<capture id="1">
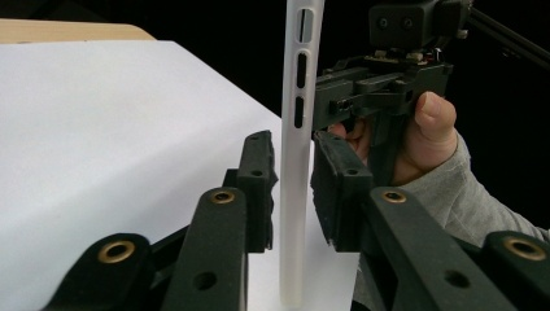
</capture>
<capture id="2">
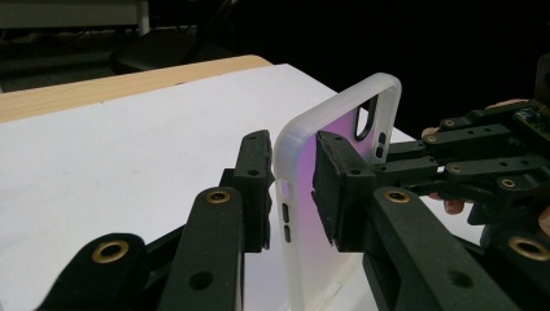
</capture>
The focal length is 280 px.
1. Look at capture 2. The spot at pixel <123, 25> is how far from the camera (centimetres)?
159.6 centimetres
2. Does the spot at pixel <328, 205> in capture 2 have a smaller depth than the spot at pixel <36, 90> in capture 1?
yes
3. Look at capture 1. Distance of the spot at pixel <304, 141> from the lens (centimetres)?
9.8 centimetres
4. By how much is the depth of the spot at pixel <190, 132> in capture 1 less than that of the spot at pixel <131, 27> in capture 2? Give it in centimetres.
164.3 centimetres
